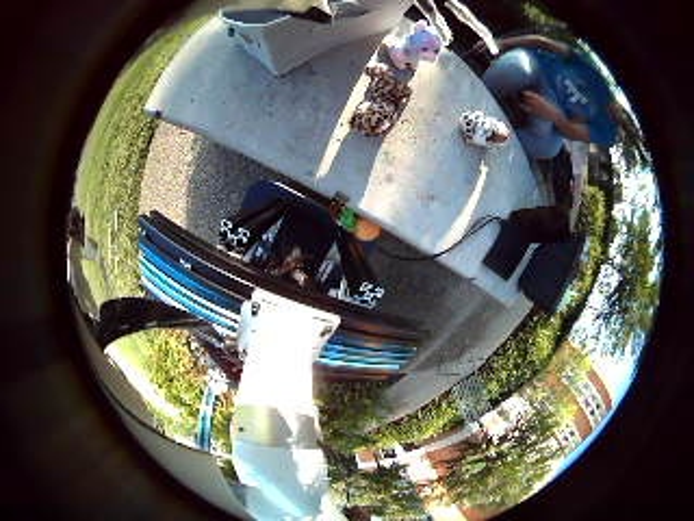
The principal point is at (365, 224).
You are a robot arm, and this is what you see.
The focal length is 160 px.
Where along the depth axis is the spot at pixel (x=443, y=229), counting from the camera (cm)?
I'd say 45.3 centimetres.

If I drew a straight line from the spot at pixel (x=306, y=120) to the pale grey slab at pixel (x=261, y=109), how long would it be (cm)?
They're about 10.5 centimetres apart.

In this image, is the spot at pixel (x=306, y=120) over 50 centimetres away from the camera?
no

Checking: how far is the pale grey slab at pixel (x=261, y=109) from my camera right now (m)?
Roughly 0.244 metres.

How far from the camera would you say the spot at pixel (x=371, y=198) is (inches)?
The depth is 14.8 inches.

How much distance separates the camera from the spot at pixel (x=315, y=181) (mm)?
Roughly 335 millimetres.

